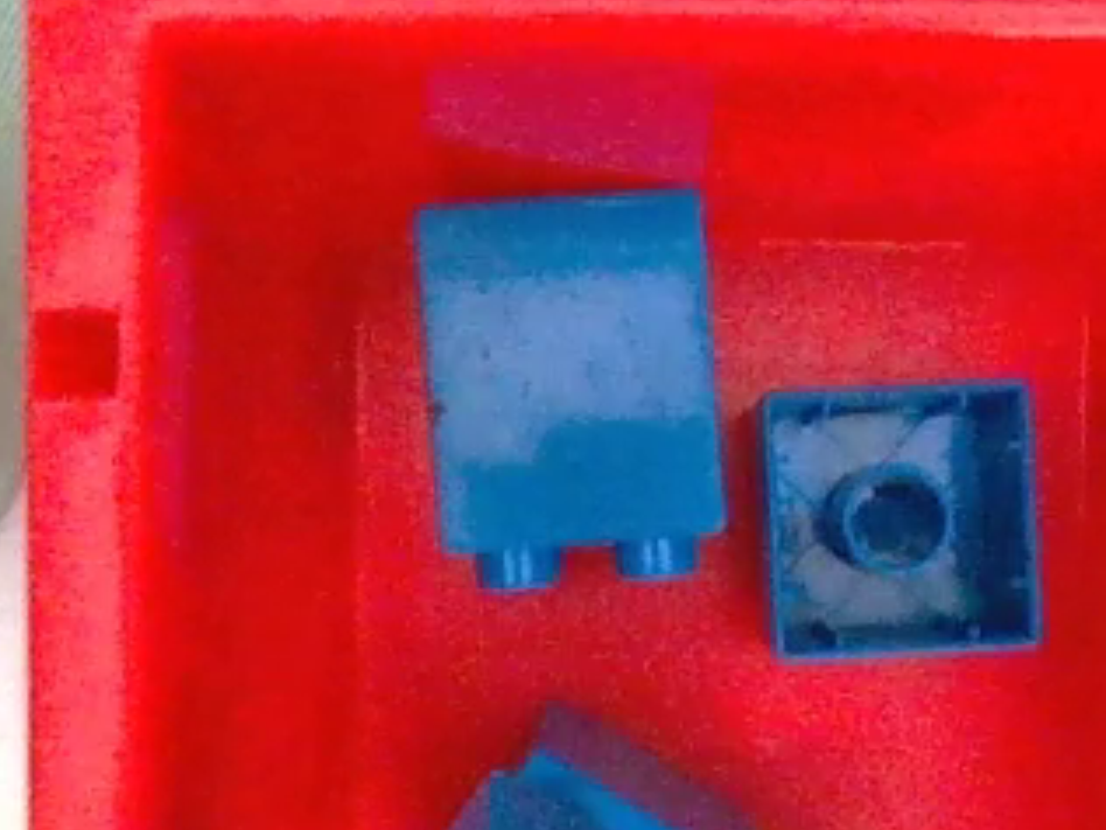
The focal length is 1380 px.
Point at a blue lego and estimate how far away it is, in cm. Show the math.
Pixel: (568, 316)
Edge pixels: (556, 201), (584, 543)
Size in pixels = sqrt((584 - 556)**2 + (543 - 201)**2) = 343 px
Actual size ~ 3.7 cm
Depth = focal length * actual size / size in pixels = 1380 * 3.7 / 343 = 14.9 cm
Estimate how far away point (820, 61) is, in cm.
11.3
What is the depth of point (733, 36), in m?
0.108
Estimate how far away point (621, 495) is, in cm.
14.8
